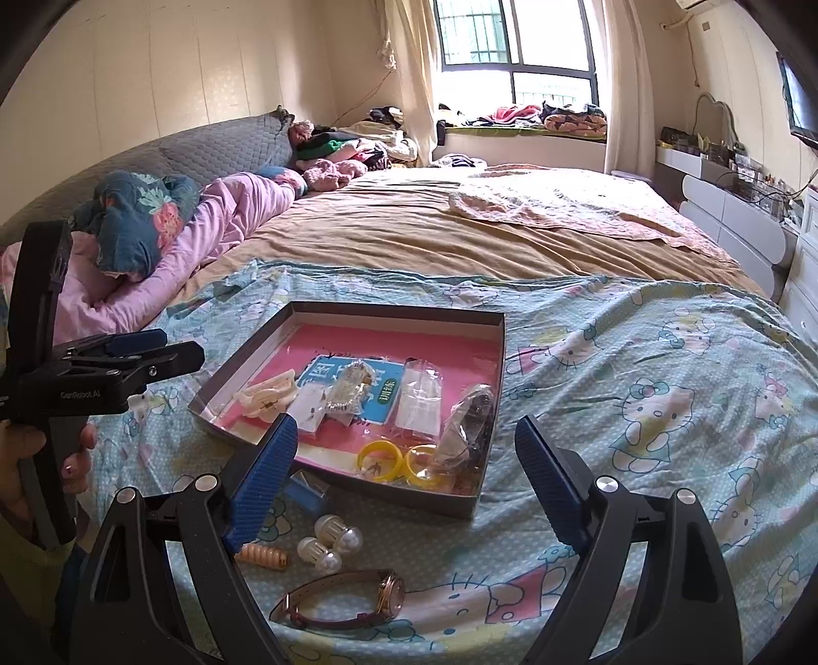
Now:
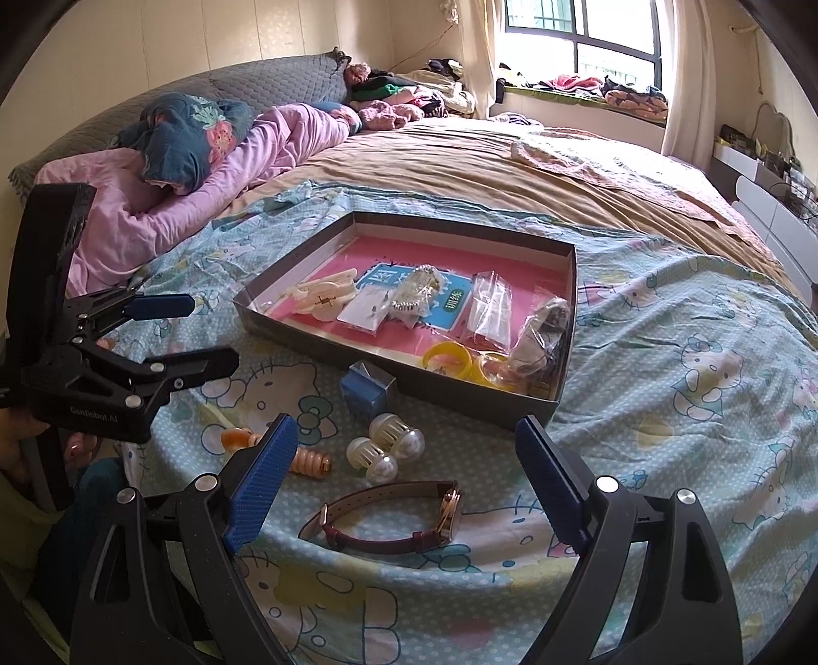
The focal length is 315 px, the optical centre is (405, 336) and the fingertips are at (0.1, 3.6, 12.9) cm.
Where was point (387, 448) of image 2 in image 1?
[330, 546]
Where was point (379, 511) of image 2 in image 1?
[333, 594]
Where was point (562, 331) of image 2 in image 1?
[484, 420]
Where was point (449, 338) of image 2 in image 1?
[380, 435]
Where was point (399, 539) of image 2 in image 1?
[349, 619]
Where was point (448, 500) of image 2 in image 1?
[383, 587]
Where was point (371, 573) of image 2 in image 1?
[328, 646]
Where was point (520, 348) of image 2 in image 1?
[445, 441]
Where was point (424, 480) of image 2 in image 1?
[367, 568]
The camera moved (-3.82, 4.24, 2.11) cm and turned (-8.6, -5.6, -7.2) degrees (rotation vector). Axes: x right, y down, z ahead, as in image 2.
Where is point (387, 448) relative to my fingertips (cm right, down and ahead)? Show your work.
In image 1: (330, 546)
Lens distortion: too large to triangulate
Estimated depth ≈ 17.8 cm
Right of the camera ≈ -1.1 cm
Down from the camera ≈ 6.6 cm
From the fingertips = (right, down, depth) - fingertips = (-1.1, 6.6, 17.8) - (0.1, 3.6, 12.9) = (-1.2, 3.0, 4.9) cm
Is that point where the fingertips would close? no
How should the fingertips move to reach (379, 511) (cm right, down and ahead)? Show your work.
In image 1: (333, 594)
Lens distortion: too large to triangulate
Estimated depth ≈ 16.9 cm
Right of the camera ≈ -1.6 cm
Down from the camera ≈ 10.6 cm
From the fingertips = (right, down, depth) - fingertips = (-1.6, 10.6, 16.9) - (0.1, 3.6, 12.9) = (-1.7, 7.0, 4.0) cm
Is that point where the fingertips would close? no
